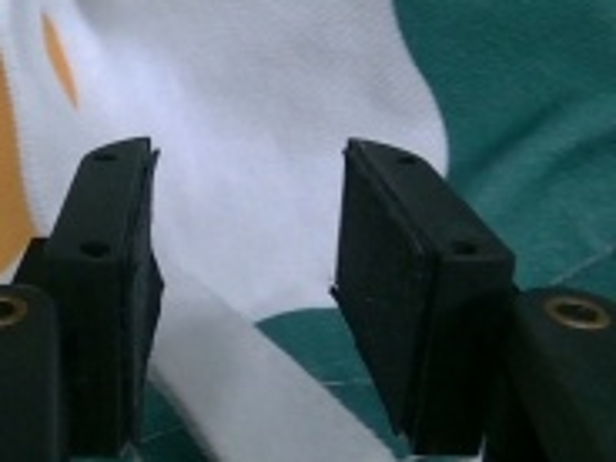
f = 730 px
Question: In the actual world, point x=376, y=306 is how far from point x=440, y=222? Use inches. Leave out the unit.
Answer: 0.6

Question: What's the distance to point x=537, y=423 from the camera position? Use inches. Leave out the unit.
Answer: 2.8

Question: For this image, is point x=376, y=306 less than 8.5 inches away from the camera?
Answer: Yes

